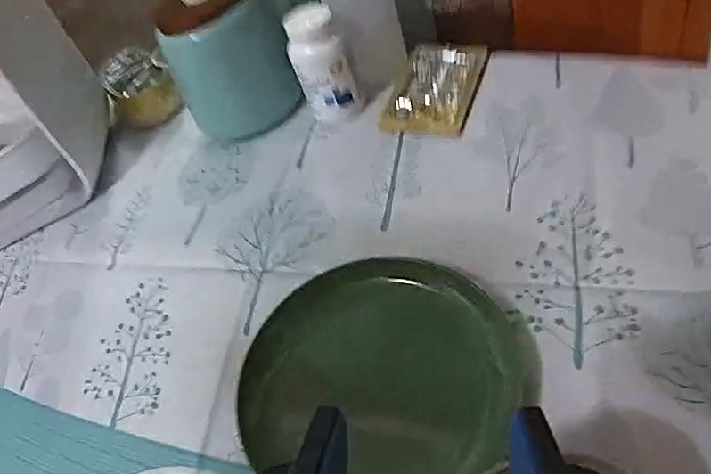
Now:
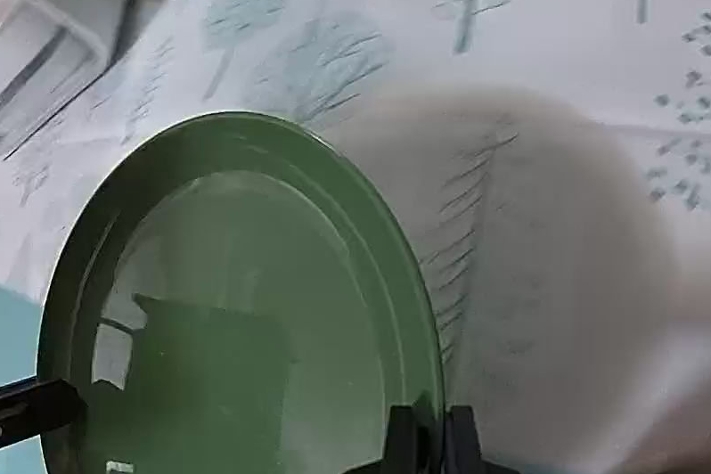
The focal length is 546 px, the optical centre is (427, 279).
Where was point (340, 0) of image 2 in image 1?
[295, 179]
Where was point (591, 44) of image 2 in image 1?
[473, 226]
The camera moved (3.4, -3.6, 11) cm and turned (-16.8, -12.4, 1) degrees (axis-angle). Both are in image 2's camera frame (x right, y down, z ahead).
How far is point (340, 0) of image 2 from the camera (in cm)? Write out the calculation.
Match in image 1: (295, 179)
Lens distortion: too large to triangulate
Depth by eye ≈ 29.9 cm
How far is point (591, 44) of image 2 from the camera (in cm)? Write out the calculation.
Match in image 1: (473, 226)
Lens distortion: too large to triangulate
Depth by eye ≈ 23.2 cm
